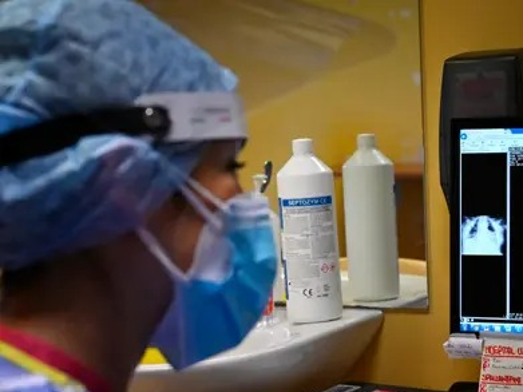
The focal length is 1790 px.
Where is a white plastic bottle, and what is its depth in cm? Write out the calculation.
Pixel: (309, 237)
Opposite edges: (301, 139), (316, 321)
Size in pixels = √((316 - 301)² + (321 - 139)²) = 183 px
Physical size ≈ 23.3 cm
Depth = focal length · physical size / size in pixels = 1790 · 23.3 / 183 = 227.9 cm
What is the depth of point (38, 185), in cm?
148.2
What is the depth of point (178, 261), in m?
1.574
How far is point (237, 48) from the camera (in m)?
2.458
